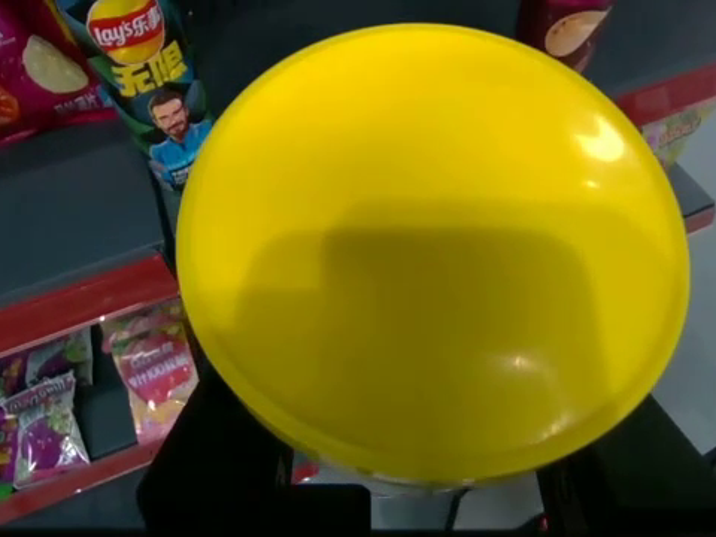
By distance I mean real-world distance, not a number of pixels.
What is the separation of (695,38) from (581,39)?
0.668 ft

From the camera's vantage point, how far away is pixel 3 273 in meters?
0.395

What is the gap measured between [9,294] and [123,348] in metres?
0.399

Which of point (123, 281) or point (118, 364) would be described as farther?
point (118, 364)

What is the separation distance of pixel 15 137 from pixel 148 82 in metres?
0.240

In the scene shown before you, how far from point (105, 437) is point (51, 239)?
0.438m

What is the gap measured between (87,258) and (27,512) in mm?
584

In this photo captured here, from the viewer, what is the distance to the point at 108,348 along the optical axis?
2.519ft

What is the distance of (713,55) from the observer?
0.480m

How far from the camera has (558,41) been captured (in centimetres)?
39.8

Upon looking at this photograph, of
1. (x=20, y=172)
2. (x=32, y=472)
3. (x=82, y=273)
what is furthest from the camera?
(x=32, y=472)

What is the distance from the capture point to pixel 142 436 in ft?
2.373

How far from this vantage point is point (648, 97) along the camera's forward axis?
47.6 cm

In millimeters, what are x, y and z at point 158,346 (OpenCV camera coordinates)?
(-305, 121, 755)

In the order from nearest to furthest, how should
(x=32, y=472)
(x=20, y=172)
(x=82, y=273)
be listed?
1. (x=82, y=273)
2. (x=20, y=172)
3. (x=32, y=472)

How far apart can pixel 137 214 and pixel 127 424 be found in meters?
0.450

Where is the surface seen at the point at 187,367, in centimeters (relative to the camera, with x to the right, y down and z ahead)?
(-25.9, 15.1, 74.7)

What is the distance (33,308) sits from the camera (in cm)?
38.7

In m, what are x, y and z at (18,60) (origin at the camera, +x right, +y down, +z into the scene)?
(-0.291, -0.178, 0.426)

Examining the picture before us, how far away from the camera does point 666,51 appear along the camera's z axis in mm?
484

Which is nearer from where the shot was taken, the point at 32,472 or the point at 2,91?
the point at 2,91

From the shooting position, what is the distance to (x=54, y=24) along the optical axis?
18.03 inches

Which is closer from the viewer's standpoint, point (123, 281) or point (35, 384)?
point (123, 281)
